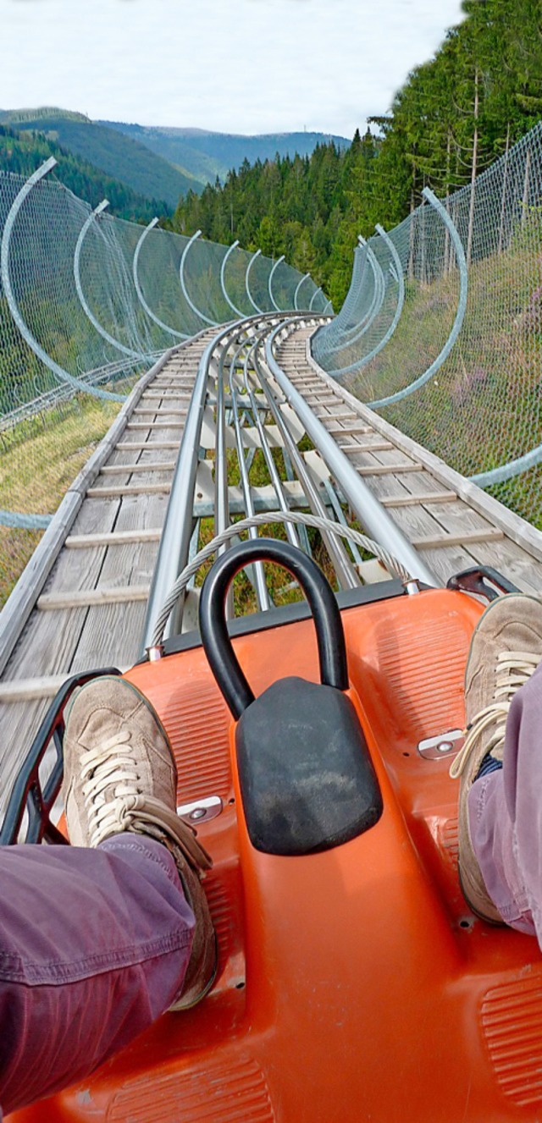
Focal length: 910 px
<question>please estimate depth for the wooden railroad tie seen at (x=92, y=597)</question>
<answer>119.2in.</answer>
